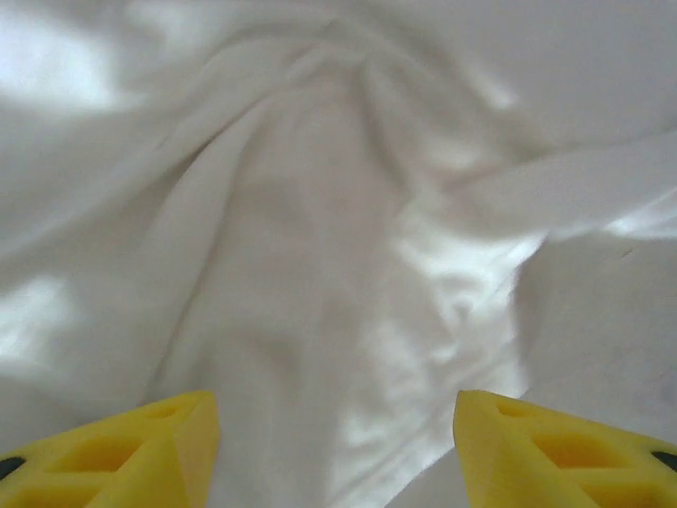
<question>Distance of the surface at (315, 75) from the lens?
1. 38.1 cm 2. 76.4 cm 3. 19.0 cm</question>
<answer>3</answer>
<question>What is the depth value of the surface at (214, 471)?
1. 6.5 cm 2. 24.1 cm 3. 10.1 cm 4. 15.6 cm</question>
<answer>4</answer>
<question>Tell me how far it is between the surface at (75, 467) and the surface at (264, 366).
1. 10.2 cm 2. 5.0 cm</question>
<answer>1</answer>
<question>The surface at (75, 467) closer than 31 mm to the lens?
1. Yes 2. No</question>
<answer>2</answer>
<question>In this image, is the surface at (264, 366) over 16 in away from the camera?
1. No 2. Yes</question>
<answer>1</answer>
